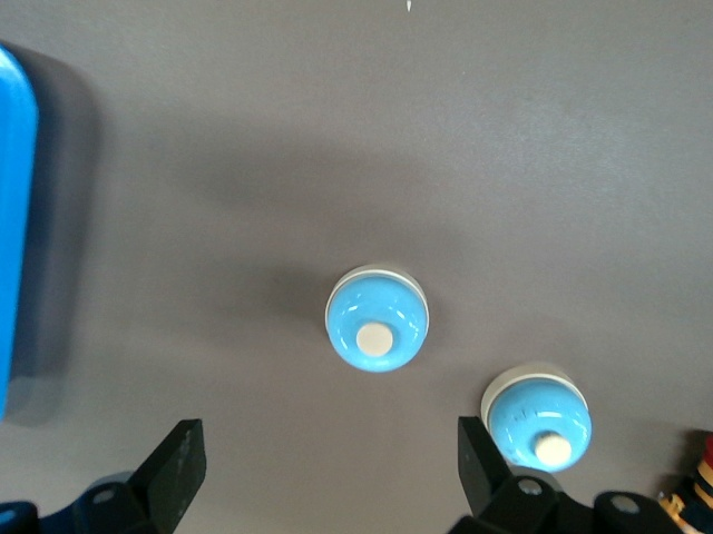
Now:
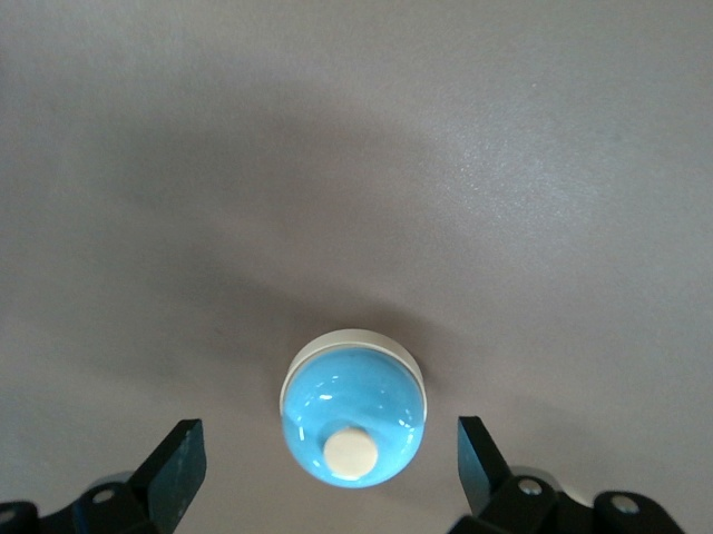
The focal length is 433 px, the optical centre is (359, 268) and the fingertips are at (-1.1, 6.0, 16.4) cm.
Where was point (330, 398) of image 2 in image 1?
[357, 307]
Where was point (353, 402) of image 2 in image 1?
[374, 307]
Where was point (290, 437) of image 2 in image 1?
[334, 337]
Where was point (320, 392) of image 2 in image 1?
[350, 304]
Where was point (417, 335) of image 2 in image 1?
[421, 271]
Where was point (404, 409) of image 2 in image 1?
[411, 314]
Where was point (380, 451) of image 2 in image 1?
[396, 338]
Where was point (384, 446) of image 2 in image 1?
[398, 334]
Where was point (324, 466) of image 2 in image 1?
[357, 348]
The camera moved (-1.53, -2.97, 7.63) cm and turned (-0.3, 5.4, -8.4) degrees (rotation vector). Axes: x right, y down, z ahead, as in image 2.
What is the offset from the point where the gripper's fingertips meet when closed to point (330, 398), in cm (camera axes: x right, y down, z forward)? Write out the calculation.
Same point in image 1: (357, 307)
Lens distortion: small
Without the rotation = (357, 307) rotated by (0.3, -5.4, 8.4) degrees = (311, 301)
Disparity in y = 301 − 398 = -97 px
Pixels from centre = 301 − 268 = 33 px
Depth = (focal length × move down − pixels from centre × move ahead) ÷ disparity = (433 × (-2.97) − 33 × 7.63) ÷ (-97) = (-1286.01 − 251.79) ÷ (-97) = -1537.8 ÷ (-97) = 15.9 cm
Right of the camera = (x − centre x) × depth ÷ focal length = (330 − 359) × 15.9 ÷ 433 = -1.1 cm
Down from the camera = (y − centre y) × depth ÷ focal length = (398 − 268) × 15.9 ÷ 433 = 4.8 cm
Offset = (right, down, depth) − fingertips = (-1.1, 4.8, 15.9) − (-1.1, 6.0, 16.4) = (0.0, -1.2, -0.5) cm
If I closed now, would that point be between the fingertips? maybe
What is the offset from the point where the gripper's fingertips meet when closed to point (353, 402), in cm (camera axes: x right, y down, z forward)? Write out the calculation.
Same point in image 1: (374, 307)
Lens distortion: small
Without the rotation = (374, 307) rotated by (0.3, -5.4, 8.4) degrees = (328, 304)
Disparity in y = 304 − 402 = -98 px
Pixels from centre = 304 − 268 = 36 px
Depth = (focal length × move down − pixels from centre × move ahead) ÷ disparity = (433 × (-2.97) − 36 × 7.63) ÷ (-98) = (-1286.01 − 274.68) ÷ (-98) = -1560.69 ÷ (-98) = 15.9 cm
Right of the camera = (x − centre x) × depth ÷ focal length = (353 − 359) × 15.9 ÷ 433 = -0.2 cm
Down from the camera = (y − centre y) × depth ÷ focal length = (402 − 268) × 15.9 ÷ 433 = 4.9 cm
Offset = (right, down, depth) − fingertips = (-0.2, 4.9, 15.9) − (-1.1, 6.0, 16.4) = (0.9, -1.1, -0.5) cm
If I closed now, would that point be between the fingertips? maybe
